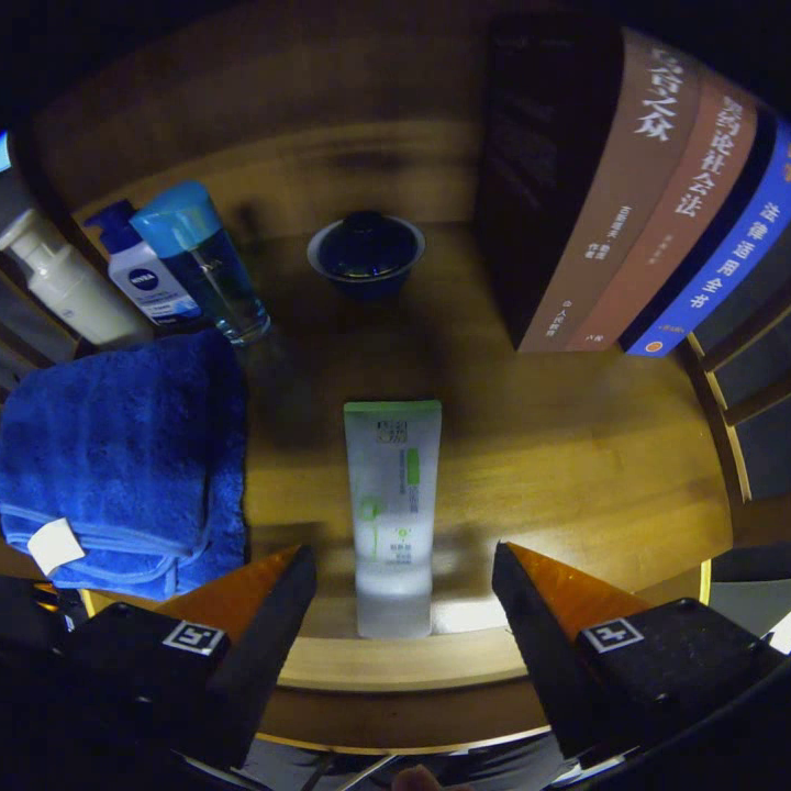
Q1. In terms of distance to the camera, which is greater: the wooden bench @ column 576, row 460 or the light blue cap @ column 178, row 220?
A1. It would be the wooden bench.

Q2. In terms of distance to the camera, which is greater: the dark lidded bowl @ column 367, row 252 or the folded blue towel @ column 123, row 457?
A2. It would be the dark lidded bowl.

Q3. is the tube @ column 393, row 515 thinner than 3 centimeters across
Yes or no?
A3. no

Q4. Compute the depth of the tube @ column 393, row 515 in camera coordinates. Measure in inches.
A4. Looks like 7 inches.

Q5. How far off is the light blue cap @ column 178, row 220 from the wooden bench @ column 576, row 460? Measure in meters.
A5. Around 0.26 meters, point to point.

